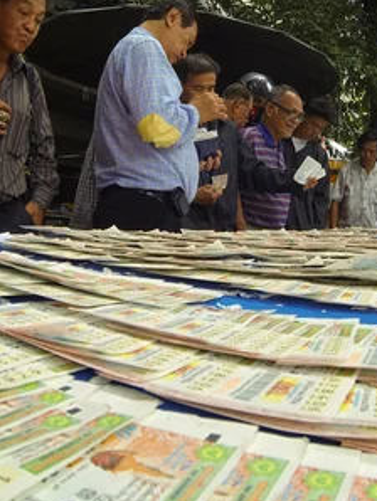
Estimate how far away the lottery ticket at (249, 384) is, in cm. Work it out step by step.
Opposite edges: (147, 381), (341, 404)
Physical span ≈ 17.6 cm
Span in the image = sqrt((341 - 147)^2 + (404 - 381)^2) = 195 px
Focal length ≈ 610 px
Distance = focal length * physical span / span in the image = 610 * 17.6 / 195 = 55.1 cm
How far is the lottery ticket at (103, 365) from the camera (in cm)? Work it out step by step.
Opposite edges: (47, 352), (203, 355)
Physical span ≈ 15.2 cm
Span in the image = sqrt((203 - 47)^2 + (355 - 352)^2) = 156 px
Distance = focal length * physical span / span in the image = 610 * 15.2 / 156 = 59.4 cm
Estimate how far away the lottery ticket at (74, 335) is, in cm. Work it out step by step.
Opposite edges: (29, 325), (144, 347)
Physical span ≈ 12.8 cm
Span in the image = sqrt((144 - 29)^2 + (347 - 325)^2) = 117 px
Distance = focal length * physical span / span in the image = 610 * 12.8 / 117 = 66.7 cm
